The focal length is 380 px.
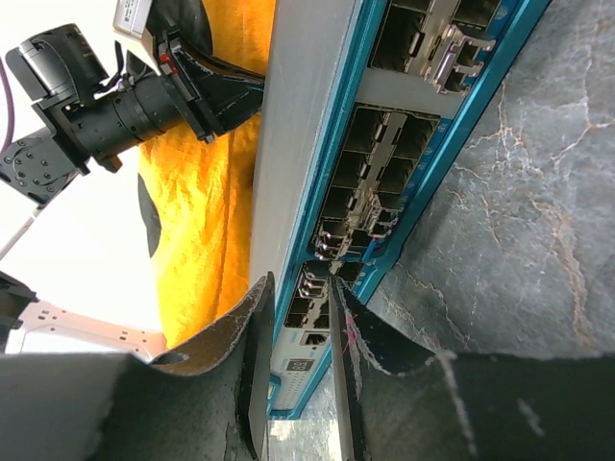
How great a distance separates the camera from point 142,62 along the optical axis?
0.339m

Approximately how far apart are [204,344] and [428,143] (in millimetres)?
83

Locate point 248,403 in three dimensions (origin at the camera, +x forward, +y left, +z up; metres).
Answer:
(0.080, 0.012, -0.037)

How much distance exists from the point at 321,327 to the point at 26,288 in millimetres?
499

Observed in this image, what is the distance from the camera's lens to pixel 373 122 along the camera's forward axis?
106 millimetres

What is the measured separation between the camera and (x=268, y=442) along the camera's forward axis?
41.7 cm

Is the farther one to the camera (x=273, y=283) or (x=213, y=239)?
(x=213, y=239)

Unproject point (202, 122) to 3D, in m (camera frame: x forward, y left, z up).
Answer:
(0.359, 0.099, 0.104)

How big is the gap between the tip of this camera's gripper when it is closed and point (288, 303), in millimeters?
22

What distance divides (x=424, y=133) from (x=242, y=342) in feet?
0.254

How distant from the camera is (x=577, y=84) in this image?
0.248ft

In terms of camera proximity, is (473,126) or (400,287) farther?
(400,287)

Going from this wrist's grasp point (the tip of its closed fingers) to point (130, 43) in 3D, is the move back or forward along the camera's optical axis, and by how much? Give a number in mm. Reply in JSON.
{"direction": "forward", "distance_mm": 140}

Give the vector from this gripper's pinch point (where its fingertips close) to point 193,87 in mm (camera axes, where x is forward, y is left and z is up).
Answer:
(187, 99, 150)

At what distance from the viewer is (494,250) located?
95 mm

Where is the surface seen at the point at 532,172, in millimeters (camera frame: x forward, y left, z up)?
(85, -52, 13)

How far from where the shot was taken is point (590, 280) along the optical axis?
69 mm

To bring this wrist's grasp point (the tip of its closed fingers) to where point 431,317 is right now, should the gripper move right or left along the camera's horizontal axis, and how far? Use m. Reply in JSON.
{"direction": "right", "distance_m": 0.043}

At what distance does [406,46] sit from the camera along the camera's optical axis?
9.1 cm

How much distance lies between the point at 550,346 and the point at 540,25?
72 mm

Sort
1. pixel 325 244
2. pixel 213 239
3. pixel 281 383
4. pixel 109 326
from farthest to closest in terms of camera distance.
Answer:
pixel 109 326 > pixel 213 239 > pixel 281 383 > pixel 325 244

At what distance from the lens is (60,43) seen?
1.028 ft

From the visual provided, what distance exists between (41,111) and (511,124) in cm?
37.8

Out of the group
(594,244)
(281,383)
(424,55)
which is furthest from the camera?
(281,383)

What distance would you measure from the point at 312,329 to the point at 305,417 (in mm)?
123

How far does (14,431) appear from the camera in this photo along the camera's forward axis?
3.0cm
